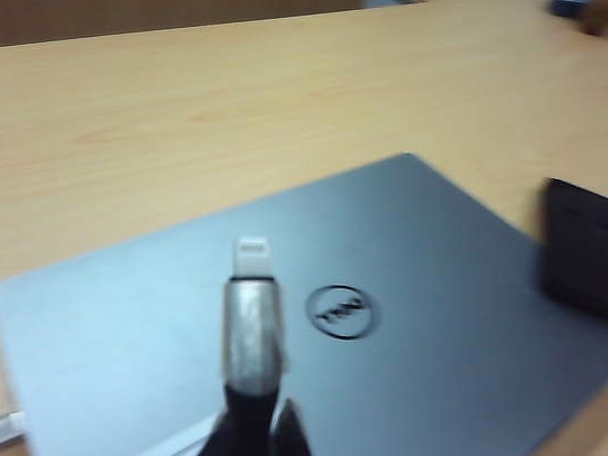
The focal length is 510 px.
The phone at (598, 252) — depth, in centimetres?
35.8 centimetres

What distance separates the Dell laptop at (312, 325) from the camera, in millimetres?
287 millimetres

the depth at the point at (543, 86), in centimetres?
64.2 centimetres

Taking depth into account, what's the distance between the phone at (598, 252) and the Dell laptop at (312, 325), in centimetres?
21.7 centimetres

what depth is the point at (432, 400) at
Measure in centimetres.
26.2 centimetres

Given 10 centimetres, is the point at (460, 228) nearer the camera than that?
no

